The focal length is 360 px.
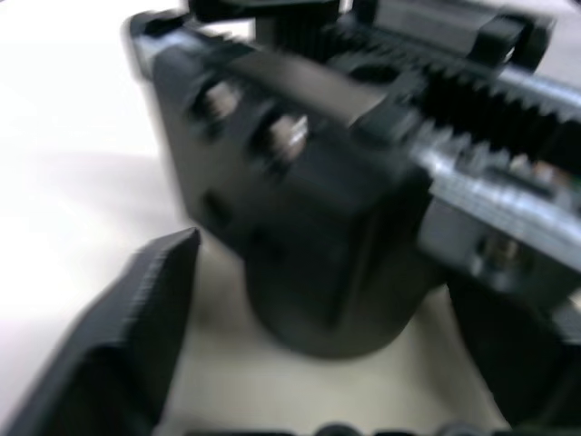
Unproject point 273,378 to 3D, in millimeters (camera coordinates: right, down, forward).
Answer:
(-4, 39, 86)

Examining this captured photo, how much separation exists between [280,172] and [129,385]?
0.046m

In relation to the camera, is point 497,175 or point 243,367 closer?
point 497,175

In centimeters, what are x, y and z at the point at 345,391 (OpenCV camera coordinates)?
(1.3, 4.2, 8.6)

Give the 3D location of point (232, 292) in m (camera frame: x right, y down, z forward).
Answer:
(-0.016, 0.022, 0.100)

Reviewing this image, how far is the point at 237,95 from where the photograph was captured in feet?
0.206

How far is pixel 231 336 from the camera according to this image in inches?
3.63

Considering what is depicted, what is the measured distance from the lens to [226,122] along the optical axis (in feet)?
0.212

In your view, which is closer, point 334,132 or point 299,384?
point 334,132

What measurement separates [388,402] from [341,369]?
13mm

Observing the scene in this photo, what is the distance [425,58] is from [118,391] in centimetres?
8.5

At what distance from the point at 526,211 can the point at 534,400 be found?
1.47 inches

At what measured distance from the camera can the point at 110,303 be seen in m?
0.063

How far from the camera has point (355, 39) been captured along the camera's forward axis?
0.257ft

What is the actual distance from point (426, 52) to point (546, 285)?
5.0 cm

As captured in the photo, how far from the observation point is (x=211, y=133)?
6.8cm

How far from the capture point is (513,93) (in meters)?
0.067

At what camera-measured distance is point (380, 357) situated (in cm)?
9.1

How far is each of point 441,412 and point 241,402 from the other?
0.046 meters

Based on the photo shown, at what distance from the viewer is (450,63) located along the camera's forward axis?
0.236ft
